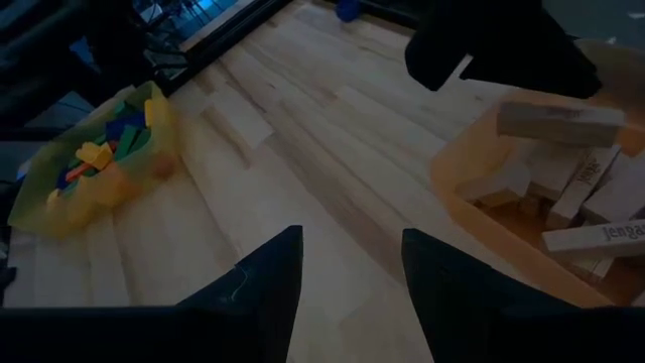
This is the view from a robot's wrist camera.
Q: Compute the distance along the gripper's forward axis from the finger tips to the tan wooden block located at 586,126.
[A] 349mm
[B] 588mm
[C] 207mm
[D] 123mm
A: [D] 123mm
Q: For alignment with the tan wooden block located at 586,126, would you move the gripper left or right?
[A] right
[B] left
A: [A] right
